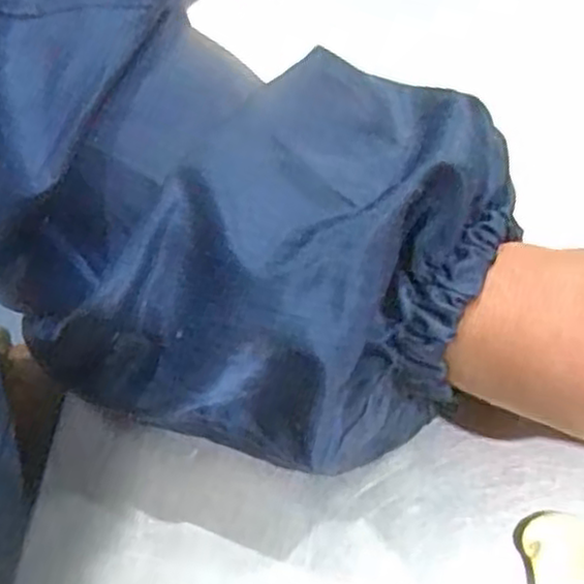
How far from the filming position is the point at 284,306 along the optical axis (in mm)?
203

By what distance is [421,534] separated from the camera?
0.859 ft

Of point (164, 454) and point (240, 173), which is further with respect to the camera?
point (164, 454)

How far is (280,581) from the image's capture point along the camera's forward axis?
10.11 inches

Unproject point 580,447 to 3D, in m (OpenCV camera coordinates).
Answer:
(0.103, 0.055, 0.270)

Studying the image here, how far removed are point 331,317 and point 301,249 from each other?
2.0 centimetres

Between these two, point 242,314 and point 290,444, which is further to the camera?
point 290,444

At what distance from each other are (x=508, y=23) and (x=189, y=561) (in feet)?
1.003

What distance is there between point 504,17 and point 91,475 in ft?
0.986

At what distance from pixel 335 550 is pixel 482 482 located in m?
0.057

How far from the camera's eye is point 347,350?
0.683ft

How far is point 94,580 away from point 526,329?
168 millimetres

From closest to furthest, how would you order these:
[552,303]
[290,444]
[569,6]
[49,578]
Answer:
[552,303] → [290,444] → [49,578] → [569,6]

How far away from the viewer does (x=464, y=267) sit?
0.716 ft

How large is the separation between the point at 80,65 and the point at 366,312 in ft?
0.422

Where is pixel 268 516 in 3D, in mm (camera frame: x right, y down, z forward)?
(-8, 78, 266)

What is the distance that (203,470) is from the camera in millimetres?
275

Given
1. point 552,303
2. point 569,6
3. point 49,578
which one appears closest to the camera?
point 552,303

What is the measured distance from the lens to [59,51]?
250mm

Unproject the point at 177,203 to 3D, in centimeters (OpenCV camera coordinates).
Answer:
(-3.3, -2.6, 22.0)

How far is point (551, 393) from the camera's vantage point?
20.6cm

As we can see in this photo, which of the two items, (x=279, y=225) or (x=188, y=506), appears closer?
(x=279, y=225)

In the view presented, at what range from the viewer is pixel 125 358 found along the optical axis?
0.241 metres
